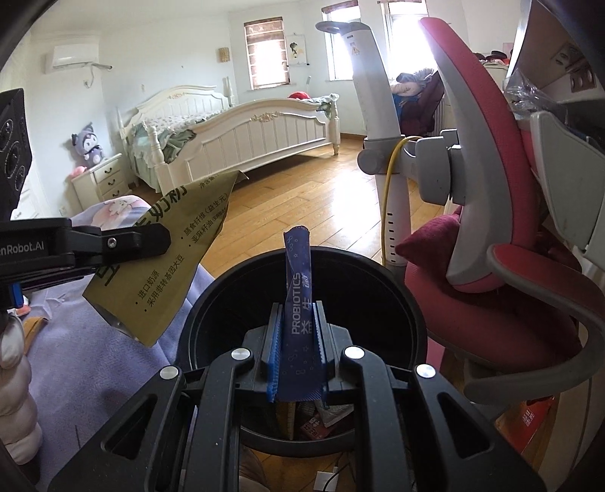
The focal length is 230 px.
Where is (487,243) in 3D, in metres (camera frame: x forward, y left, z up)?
(0.185, -0.202, 0.010)

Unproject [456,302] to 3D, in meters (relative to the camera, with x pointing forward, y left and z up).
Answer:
(0.271, -0.228, -0.071)

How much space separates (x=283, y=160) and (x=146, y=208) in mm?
2215

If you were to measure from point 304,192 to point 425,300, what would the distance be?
137.3 centimetres

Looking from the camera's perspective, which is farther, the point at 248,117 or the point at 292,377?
the point at 248,117

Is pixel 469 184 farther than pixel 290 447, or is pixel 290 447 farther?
pixel 469 184

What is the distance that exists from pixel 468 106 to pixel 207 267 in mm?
1087

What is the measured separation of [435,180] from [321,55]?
3.729 meters

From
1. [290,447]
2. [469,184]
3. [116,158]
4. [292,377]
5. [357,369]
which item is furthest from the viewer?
[116,158]

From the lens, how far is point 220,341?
28.2 cm

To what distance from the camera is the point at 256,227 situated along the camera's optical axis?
1.278 metres

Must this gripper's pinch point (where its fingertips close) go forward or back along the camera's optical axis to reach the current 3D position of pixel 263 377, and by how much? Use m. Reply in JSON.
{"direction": "back", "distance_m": 0.058}

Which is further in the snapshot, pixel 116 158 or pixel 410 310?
pixel 116 158

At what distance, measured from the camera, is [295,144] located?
77.40 inches

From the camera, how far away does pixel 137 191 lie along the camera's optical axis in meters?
2.250

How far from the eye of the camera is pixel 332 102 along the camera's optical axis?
2019 mm

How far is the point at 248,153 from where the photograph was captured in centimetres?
166.6

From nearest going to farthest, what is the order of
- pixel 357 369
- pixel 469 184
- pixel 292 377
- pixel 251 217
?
pixel 357 369, pixel 292 377, pixel 469 184, pixel 251 217

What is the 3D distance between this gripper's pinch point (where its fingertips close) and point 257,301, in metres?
0.220

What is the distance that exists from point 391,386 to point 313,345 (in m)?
0.046

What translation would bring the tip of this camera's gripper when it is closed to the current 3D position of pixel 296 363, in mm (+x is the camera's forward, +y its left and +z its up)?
(-29, 1, -15)

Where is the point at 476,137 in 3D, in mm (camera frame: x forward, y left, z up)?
(152, -171, 111)

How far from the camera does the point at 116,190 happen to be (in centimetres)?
195.9

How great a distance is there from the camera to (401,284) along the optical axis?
0.261m

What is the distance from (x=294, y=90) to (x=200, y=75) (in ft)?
5.035

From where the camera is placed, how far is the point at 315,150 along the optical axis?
8.339 ft

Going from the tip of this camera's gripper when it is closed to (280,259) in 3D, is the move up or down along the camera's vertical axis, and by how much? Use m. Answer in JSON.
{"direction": "up", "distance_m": 0.027}
